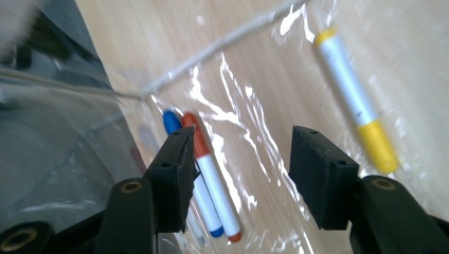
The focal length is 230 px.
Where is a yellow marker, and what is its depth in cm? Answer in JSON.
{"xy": [376, 142], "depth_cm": 19.2}
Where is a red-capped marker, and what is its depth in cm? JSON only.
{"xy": [204, 161], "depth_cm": 22.0}
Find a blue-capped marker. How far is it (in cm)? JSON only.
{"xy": [172, 124], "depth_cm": 22.7}
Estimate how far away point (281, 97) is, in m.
0.220
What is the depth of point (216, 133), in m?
0.232
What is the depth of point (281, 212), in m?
0.222
